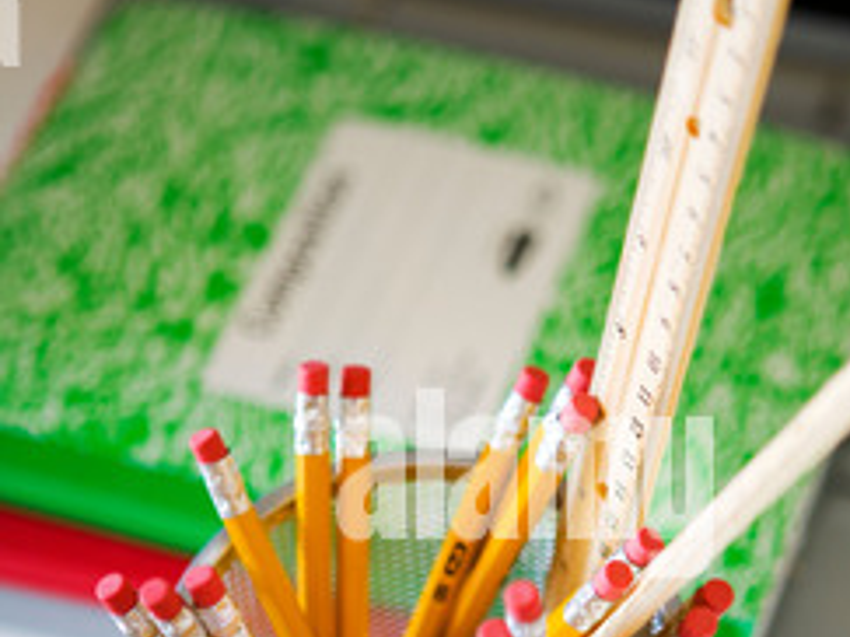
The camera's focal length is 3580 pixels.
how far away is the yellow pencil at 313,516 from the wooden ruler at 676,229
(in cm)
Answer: About 11.0 centimeters, straight-line.
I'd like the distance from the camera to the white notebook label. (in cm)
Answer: About 89.7 centimeters from the camera.
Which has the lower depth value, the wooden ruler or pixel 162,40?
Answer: That's the wooden ruler.
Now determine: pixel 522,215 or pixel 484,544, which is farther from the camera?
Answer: Pixel 522,215.
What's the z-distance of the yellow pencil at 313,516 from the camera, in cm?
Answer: 70.8 centimeters.
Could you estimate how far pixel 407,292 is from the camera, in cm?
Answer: Depth: 89.2 centimeters.
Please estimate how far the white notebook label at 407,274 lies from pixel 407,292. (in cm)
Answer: Somewhere around 0.7 centimeters.
